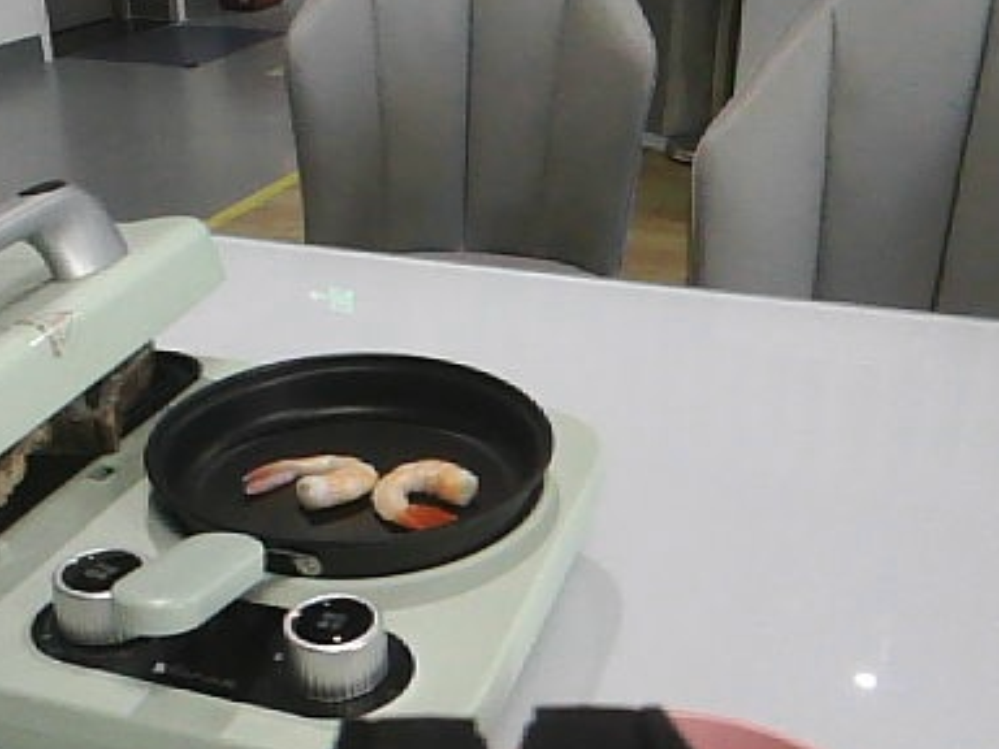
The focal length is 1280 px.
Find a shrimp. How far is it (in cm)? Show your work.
Pixel: (433, 477)
Opposite edges: (373, 495), (474, 495)
Size in the image = 474 - 373 = 101 px
Real size: about 4.0 cm
Depth = focal length * real size / size in the image = 1280 * 4.0 / 101 = 50.7 cm
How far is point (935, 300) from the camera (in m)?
1.280
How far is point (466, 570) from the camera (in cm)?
46.4
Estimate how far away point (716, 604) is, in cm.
55.8
